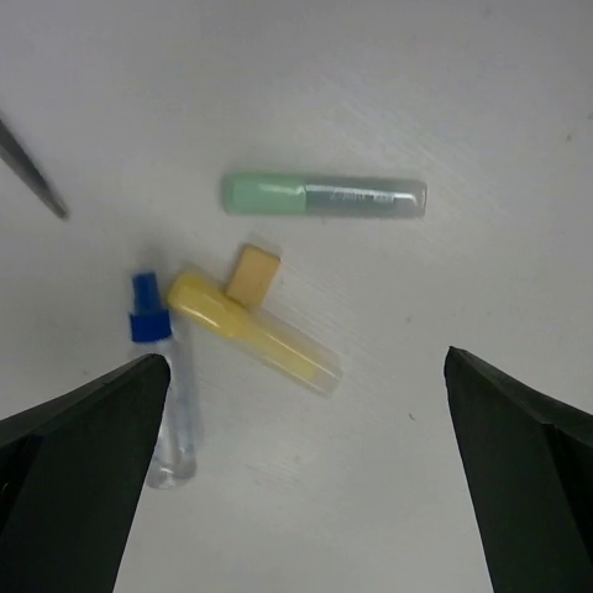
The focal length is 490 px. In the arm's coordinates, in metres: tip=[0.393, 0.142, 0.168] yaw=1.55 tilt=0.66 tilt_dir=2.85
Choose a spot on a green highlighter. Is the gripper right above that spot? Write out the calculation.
Green highlighter: pixel (250, 192)
Going straight down, the gripper lands at: (263, 276)
Gap right in the image ≈ -0.006 m
Gap up in the image ≈ 0.048 m
Image right, in the arm's axes = (cos(yaw), sin(yaw)) = (cos(1.55), sin(1.55)) = (0.021, 1.000)
Image up, in the arm's axes = (-sin(yaw), cos(yaw)) = (-1.000, 0.021)
Move = gap right × image right + gap up × image up = -0.006 × (0.021, 1.000) + 0.048 × (-1.000, 0.021) = (-0.048, -0.005) m
Goal = tip + move = (0.393, 0.142) + (-0.048, -0.005) = (0.345, 0.137) m
Distance to move = √((-0.048)² + (-0.005)²) = 0.048 m
Lined up (within 0.02 m)? 0.048 ≥ 0.02, so no
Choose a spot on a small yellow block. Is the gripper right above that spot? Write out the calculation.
Small yellow block: pixel (258, 266)
Going straight down, the gripper lands at: (263, 276)
Gap right in the image ≈ -0.002 m
Gap up in the image ≈ 0.006 m
Image right, in the arm's axes = (cos(yaw), sin(yaw)) = (cos(1.55), sin(1.55)) = (0.021, 1.000)
Image up, in the arm's axes = (-sin(yaw), cos(yaw)) = (-1.000, 0.021)
Move = gap right × image right + gap up × image up = -0.002 × (0.021, 1.000) + 0.006 × (-1.000, 0.021) = (-0.006, -0.002) m
Goal = tip + move = (0.393, 0.142) + (-0.006, -0.002) = (0.387, 0.140) m
Distance to move = √((-0.006)² + (-0.002)²) = 0.006 m
Lined up (within 0.02 m)? 0.006 < 0.02, so yes
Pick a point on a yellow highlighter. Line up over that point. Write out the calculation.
Yellow highlighter: pixel (194, 297)
Going straight down, the gripper lands at: (263, 276)
Gap right in the image ≈ -0.040 m
Gap up in the image ≈ -0.010 m
Image right, in the arm's axes = (cos(yaw), sin(yaw)) = (cos(1.55), sin(1.55)) = (0.021, 1.000)
Image up, in the arm's axes = (-sin(yaw), cos(yaw)) = (-1.000, 0.021)
Move = gap right × image right + gap up × image up = -0.040 × (0.021, 1.000) + (-0.010) × (-1.000, 0.021) = (0.009, -0.040) m
Goal = tip + move = (0.393, 0.142) + (0.009, -0.040) = (0.402, 0.102) m
Distance to move = √(0.009² + (-0.040)²) = 0.041 m
Lined up before the move (within 0.02 m)? 0.041 ≥ 0.02, so no
